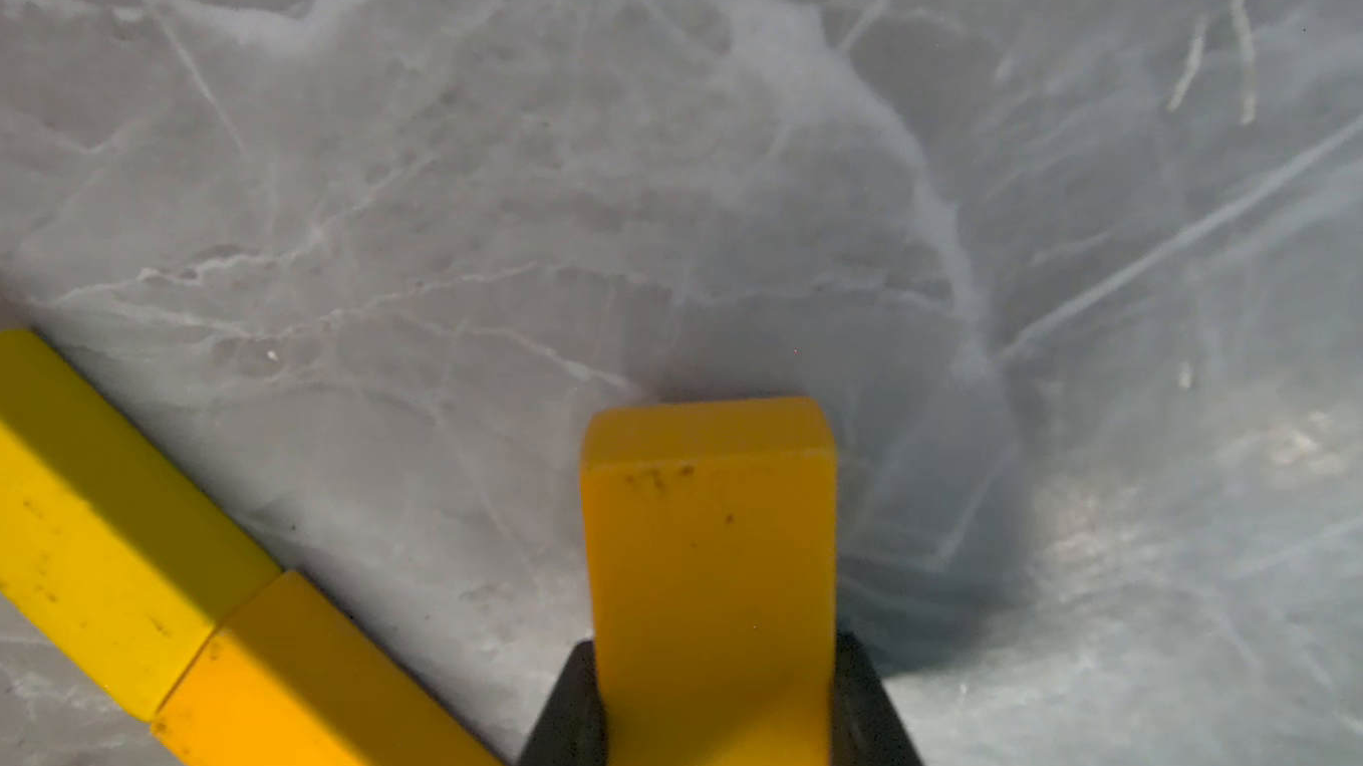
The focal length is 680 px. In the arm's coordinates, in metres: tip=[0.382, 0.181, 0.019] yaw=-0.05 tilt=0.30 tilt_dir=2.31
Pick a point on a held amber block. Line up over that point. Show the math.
Held amber block: pixel (705, 541)
Where the gripper would land: (730, 677)
Gap right in the image ≈ 0.000 m
Gap up in the image ≈ 0.027 m
Image right, in the arm's axes = (cos(yaw), sin(yaw)) = (cos(-0.05), sin(-0.05)) = (0.999, -0.050)
Image up, in the arm's axes = (-sin(yaw), cos(yaw)) = (0.050, 0.999)
Move = gap right × image right + gap up × image up = 0.000 × (0.999, -0.050) + 0.027 × (0.050, 0.999) = (0.001, 0.027) m
Target = tip + move = (0.382, 0.181) + (0.001, 0.027) = (0.383, 0.208) m
Distance to move = √(0.001² + 0.027²) = 0.027 m
Lined up already (within 0.02 m)? 0.027 ≥ 0.02, so no
